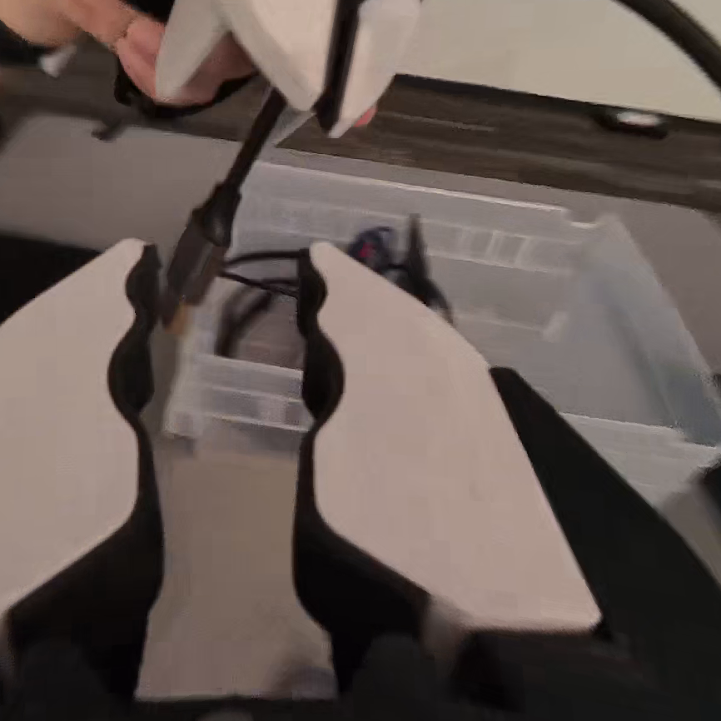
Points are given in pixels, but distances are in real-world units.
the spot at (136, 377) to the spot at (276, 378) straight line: 24.7cm
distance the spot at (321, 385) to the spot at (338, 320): 1.1cm
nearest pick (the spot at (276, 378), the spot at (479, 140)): The spot at (276, 378)
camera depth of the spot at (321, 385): 10.1cm
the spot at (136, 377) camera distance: 9.7cm
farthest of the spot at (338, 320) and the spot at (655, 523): The spot at (338, 320)
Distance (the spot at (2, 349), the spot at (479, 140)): 271.5cm
